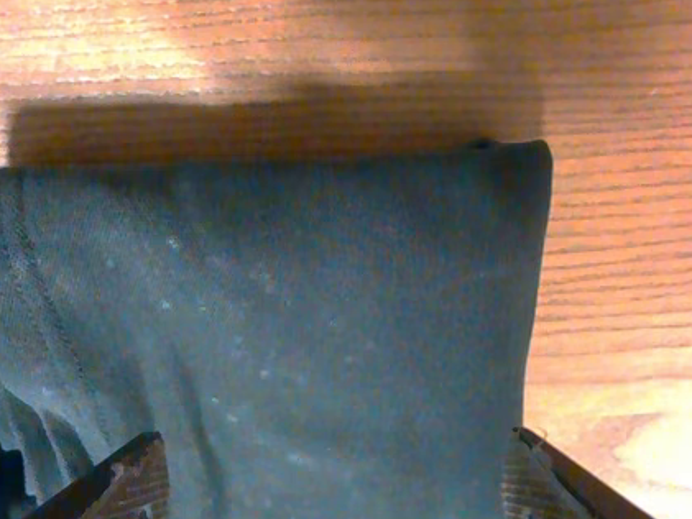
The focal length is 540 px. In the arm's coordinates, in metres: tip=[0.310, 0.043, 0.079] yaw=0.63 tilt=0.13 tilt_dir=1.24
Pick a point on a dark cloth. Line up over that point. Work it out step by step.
Dark cloth: at (268, 311)
Where the gripper would land: (309, 329)
Gap right in the image ≈ -0.012 m
Gap up in the image ≈ 0.006 m
Image right, in the arm's axes = (cos(yaw), sin(yaw)) = (cos(0.63), sin(0.63)) = (0.808, 0.589)
Image up, in the arm's axes = (-sin(yaw), cos(yaw)) = (-0.589, 0.808)
Move = gap right × image right + gap up × image up = -0.012 × (0.808, 0.589) + 0.006 × (-0.589, 0.808) = (-0.013, -0.002) m
Target = tip + move = (0.310, 0.043) + (-0.013, -0.002) = (0.297, 0.041) m
Length of the move = √((-0.013)² + (-0.002)²) = 0.013 m
Already lined up (within 0.02 m)? 0.013 < 0.02, so yes
